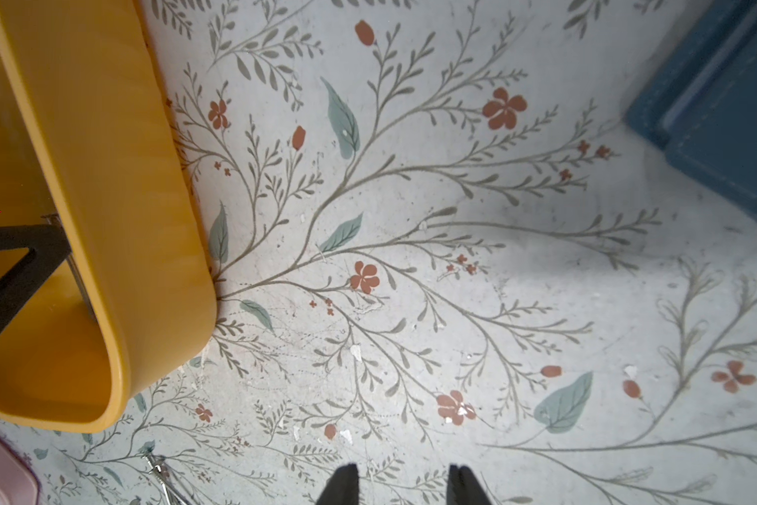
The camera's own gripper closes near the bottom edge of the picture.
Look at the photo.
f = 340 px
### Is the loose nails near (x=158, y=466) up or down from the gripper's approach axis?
It's down in the gripper's frame.

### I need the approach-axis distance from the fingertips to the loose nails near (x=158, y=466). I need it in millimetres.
It's 117 millimetres.

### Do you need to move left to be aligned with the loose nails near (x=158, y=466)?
Yes

